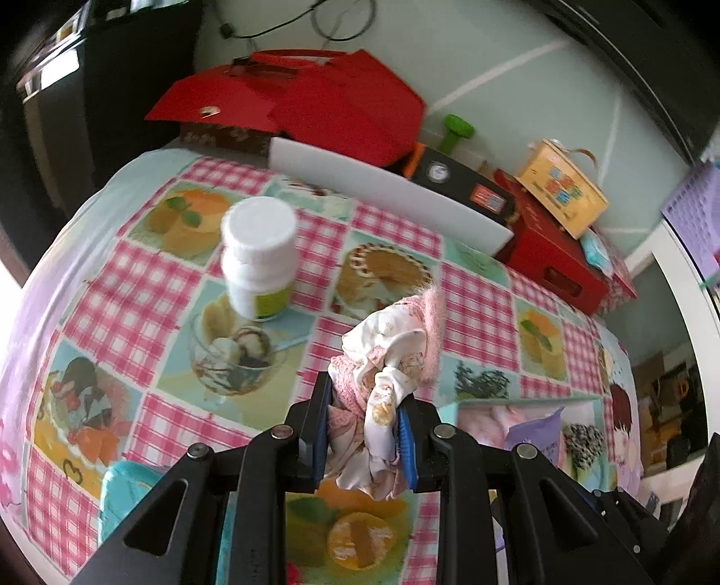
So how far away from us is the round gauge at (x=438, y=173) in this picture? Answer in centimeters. 34.2 centimeters
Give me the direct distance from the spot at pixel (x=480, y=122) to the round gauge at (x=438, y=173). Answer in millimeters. 321 millimeters
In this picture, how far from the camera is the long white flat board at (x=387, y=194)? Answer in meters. 0.374 meters
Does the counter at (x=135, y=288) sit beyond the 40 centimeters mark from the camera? No
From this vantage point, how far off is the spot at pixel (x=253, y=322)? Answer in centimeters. 22.9 centimeters
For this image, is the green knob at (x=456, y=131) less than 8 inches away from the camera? No
